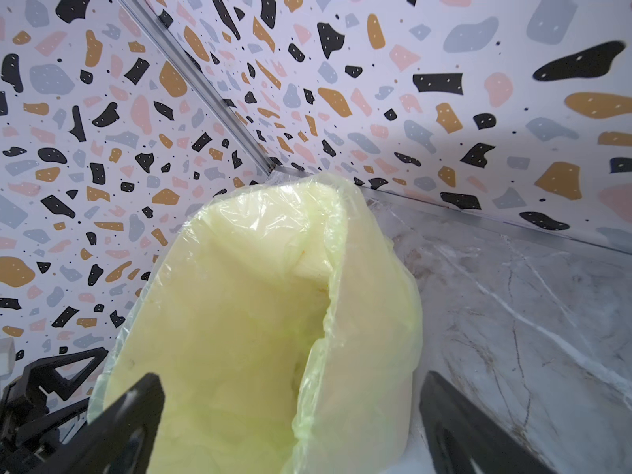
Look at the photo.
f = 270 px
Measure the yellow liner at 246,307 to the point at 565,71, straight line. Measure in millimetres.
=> 368 mm
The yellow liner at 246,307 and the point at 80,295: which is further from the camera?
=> The point at 80,295
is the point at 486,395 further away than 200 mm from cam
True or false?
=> True
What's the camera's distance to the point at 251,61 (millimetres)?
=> 457 mm
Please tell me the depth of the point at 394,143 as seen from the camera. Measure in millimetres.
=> 422 mm
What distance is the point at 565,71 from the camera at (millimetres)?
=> 237 mm
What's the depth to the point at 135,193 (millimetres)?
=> 595 mm
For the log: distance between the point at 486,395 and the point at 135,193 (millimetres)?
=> 726 mm
